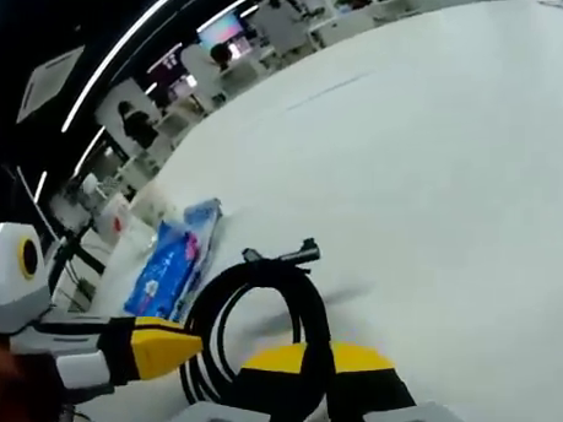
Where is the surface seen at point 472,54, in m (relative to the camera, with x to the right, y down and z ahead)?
(0.313, -0.275, 0.291)

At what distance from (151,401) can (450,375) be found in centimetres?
27.1

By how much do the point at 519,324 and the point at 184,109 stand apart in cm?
323.9

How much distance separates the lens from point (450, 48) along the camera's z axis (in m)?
0.348

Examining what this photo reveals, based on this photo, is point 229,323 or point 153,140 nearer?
point 229,323

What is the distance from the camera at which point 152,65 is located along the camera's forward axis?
115.39 inches

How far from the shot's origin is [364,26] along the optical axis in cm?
256.7

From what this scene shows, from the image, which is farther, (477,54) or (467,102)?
(477,54)

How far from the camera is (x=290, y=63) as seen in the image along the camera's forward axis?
103.33 inches

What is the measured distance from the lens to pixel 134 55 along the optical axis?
12.201 feet

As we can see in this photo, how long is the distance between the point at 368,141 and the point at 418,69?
218 millimetres

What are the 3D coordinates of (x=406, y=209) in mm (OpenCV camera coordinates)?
(95, -2, 183)

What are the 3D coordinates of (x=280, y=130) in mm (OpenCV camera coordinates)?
(-4, -142, 445)

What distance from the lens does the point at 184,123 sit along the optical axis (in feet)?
9.186

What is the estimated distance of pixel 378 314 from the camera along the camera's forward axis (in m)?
0.142

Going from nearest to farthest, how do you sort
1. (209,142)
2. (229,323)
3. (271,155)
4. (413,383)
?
(413,383) < (229,323) < (271,155) < (209,142)

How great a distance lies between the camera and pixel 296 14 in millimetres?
2191

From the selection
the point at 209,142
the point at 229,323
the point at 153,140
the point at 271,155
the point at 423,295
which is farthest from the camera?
the point at 153,140

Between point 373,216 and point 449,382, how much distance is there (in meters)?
0.137

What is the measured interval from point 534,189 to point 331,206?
0.176 metres

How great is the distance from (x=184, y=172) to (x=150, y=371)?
0.593m

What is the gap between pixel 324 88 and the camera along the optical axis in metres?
0.491

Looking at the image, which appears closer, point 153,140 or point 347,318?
point 347,318
